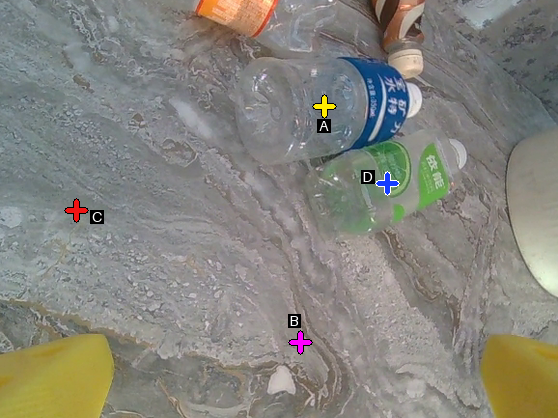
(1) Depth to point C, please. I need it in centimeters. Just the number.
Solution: 19.9
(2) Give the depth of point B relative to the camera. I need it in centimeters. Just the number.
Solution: 25.6
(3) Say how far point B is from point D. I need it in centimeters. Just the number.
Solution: 12.3
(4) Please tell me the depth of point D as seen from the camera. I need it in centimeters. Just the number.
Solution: 25.2
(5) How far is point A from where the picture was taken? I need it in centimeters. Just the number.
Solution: 23.3
